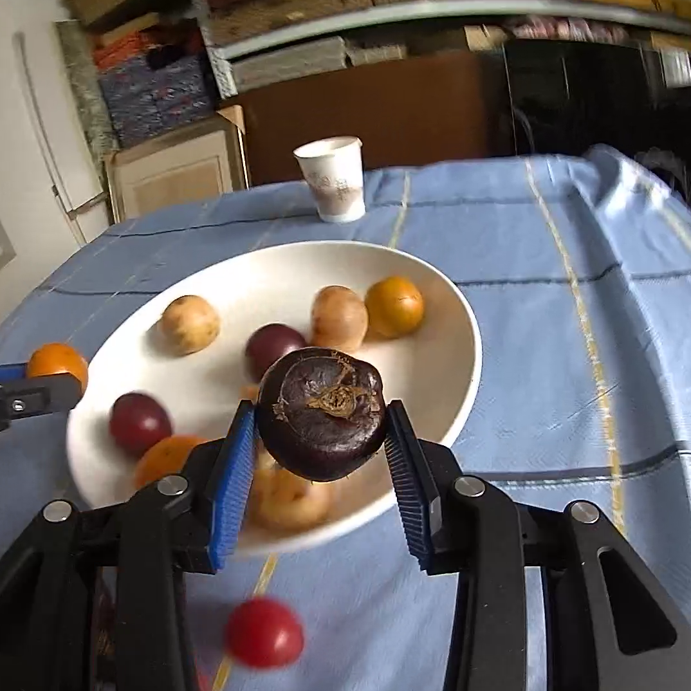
In reality, the dark fruit @ [322, 405] is 4 centimetres wide.
The red tomato @ [264, 632] appears at a camera distance of 11 centimetres.
From the look of it, the white bowl is 22 centimetres from the camera.
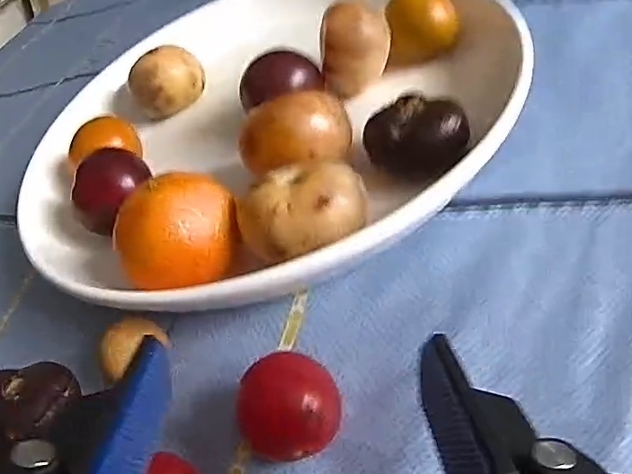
In reality, the red tomato @ [290, 407] is 3 centimetres wide.
The dark fruit @ [111, 172] appears at a camera distance of 23 centimetres.
From the look of it, the red tomato @ [290, 407] is 15 centimetres from the camera.
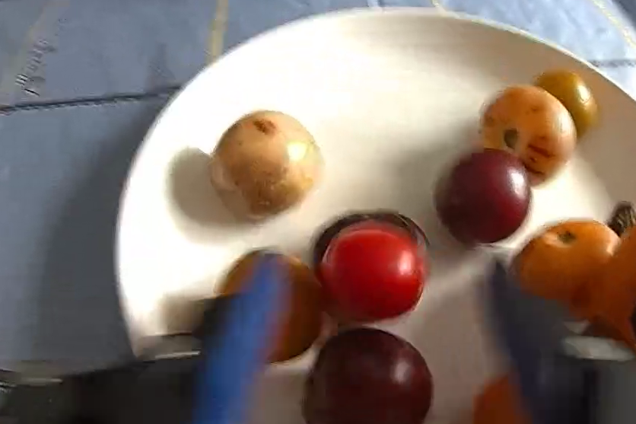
In reality, the red fruit @ [485, 189] is 4 centimetres wide.
The white plate appears at a camera distance of 25 centimetres.
From the look of it, the red fruit @ [485, 189] is 18 centimetres from the camera.
